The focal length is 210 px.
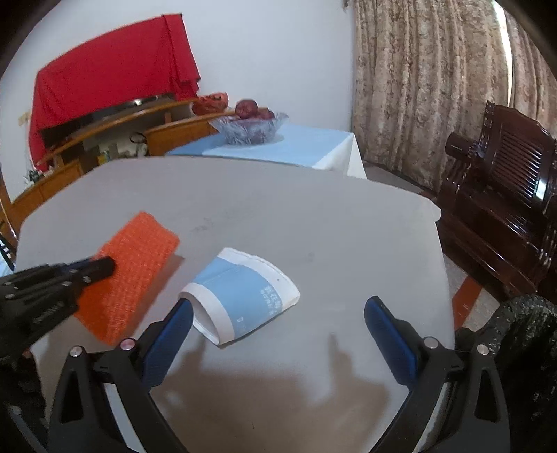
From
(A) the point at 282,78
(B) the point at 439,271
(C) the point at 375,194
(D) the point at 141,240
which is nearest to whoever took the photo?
(D) the point at 141,240

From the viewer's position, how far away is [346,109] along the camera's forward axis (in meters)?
2.072

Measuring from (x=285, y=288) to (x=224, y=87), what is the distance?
71.27 inches

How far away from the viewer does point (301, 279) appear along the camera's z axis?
0.201 m

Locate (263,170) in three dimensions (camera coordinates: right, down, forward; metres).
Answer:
(-0.031, -0.140, 0.433)

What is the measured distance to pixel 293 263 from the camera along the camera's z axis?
8.65 inches

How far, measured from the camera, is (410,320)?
0.506ft

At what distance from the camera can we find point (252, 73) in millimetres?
1414

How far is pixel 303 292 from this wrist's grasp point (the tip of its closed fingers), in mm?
66

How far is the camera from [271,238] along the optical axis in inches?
10.02

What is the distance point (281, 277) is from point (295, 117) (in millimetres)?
2090

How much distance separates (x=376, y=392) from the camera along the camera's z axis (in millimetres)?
111

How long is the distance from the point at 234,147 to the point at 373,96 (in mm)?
1925

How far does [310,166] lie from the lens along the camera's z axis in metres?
0.453

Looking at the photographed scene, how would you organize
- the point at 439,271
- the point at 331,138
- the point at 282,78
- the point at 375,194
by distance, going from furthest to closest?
the point at 282,78 > the point at 331,138 > the point at 375,194 > the point at 439,271

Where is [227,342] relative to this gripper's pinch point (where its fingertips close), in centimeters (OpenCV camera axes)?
(-3.8, 4.0, 1.1)

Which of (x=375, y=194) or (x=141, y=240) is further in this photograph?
(x=375, y=194)

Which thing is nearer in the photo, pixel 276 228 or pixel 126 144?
pixel 276 228

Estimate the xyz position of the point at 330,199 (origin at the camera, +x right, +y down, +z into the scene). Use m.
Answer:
(0.081, -0.059, 0.326)

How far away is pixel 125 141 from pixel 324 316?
173.6 centimetres

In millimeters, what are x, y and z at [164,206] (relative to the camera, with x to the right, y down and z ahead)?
(-198, -54, 333)

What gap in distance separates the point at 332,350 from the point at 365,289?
72 millimetres

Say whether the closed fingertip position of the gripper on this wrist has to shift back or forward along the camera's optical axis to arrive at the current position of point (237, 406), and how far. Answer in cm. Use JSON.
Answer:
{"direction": "back", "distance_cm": 2.0}

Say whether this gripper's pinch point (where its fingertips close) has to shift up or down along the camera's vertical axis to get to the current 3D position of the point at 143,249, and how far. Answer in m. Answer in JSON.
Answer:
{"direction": "up", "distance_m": 0.025}

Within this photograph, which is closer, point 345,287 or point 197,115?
point 345,287

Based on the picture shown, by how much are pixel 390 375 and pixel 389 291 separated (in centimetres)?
8.5

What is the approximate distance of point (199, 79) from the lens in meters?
1.017
